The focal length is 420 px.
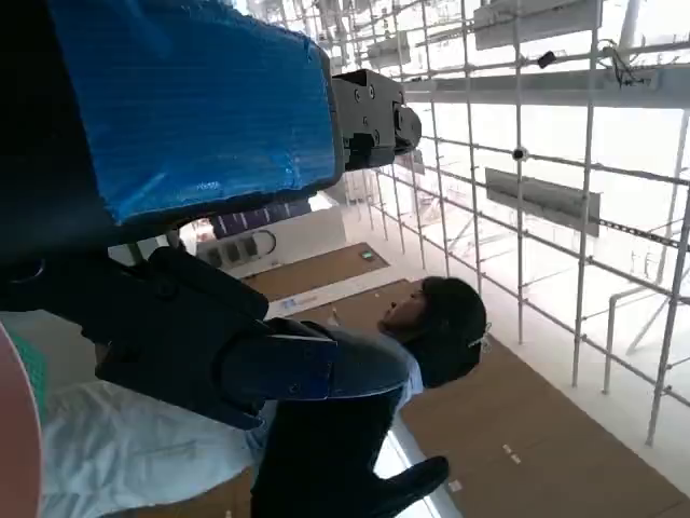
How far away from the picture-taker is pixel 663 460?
2335 millimetres

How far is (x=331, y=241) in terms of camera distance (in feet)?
16.351

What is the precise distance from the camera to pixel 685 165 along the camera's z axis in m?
2.268

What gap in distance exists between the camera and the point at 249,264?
475.3cm

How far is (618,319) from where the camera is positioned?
2.868 m
